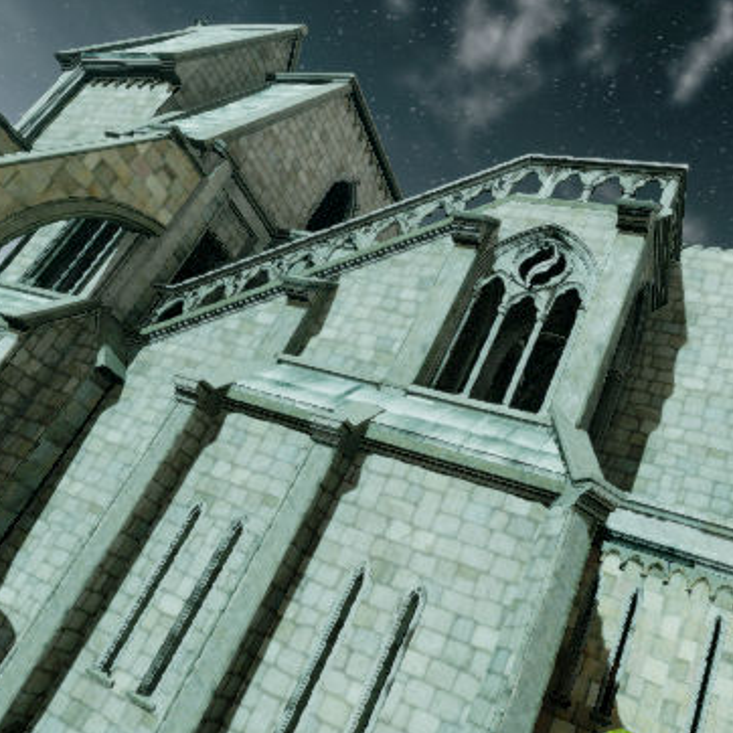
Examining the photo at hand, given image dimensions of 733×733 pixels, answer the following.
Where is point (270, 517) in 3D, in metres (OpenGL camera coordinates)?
(-1.45, -2.39, -10.25)

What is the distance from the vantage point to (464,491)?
391 inches

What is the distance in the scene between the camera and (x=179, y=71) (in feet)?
68.9

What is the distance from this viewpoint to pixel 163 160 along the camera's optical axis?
55.1ft

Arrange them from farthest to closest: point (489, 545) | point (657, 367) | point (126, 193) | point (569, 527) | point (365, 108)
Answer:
point (365, 108)
point (126, 193)
point (657, 367)
point (489, 545)
point (569, 527)

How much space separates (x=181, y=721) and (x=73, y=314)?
9.84m

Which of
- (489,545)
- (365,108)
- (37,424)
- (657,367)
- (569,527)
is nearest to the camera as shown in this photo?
(569,527)

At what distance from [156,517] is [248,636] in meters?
3.31

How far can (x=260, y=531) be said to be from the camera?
1086 centimetres

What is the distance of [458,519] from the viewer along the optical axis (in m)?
9.70

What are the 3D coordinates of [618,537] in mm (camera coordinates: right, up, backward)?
(4805, -3252, -11587)

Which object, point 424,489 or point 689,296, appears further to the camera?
point 689,296

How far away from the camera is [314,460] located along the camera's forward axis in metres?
10.6

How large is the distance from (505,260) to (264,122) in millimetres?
9286

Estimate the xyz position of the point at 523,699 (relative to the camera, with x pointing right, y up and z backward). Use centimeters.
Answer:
(202, -427, -781)

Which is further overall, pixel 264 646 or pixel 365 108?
pixel 365 108

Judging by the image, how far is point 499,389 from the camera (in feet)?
62.5

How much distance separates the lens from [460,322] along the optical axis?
13.1m

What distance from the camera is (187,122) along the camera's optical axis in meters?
20.3

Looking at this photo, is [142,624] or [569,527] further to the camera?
[142,624]

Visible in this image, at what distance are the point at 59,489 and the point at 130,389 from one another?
256 cm

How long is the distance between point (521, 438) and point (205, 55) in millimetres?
17235

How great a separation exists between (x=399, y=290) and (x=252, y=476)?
5235 millimetres
